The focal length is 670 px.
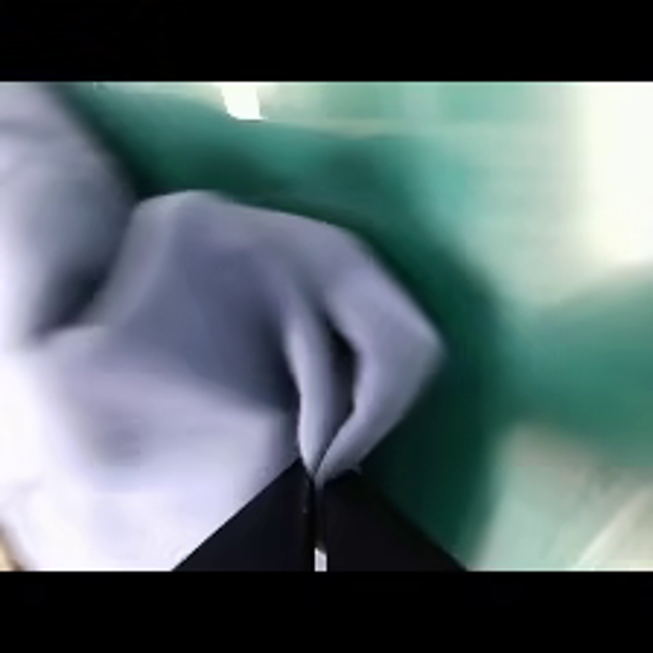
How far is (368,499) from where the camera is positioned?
13.5 cm

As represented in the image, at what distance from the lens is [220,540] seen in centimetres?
11.7

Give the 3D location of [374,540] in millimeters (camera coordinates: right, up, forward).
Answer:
(16, -31, 116)

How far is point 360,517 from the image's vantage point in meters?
0.126

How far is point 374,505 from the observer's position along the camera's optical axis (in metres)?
0.132

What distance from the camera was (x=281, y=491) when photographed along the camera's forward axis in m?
0.138

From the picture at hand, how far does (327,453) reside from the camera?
8.11 inches

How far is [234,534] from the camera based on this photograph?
0.120 m

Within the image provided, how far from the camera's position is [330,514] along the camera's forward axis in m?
0.131

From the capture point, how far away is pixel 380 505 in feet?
0.433
